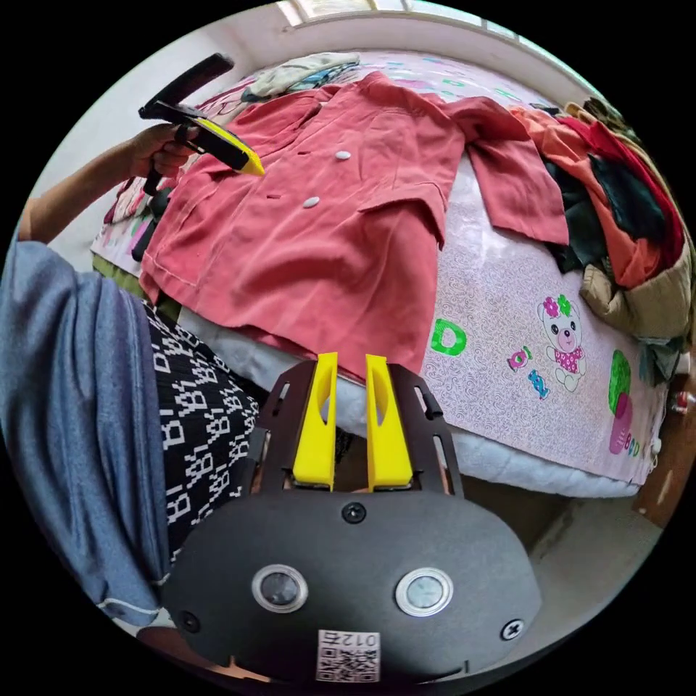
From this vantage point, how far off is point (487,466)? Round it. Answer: 9 in or so.
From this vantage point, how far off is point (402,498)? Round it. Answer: 2 in or so.
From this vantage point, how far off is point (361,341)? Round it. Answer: 11 in or so.
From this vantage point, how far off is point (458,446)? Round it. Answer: 9 in or so.
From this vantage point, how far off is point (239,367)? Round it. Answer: 12 in or so.
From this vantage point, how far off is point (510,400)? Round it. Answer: 9 in or so.
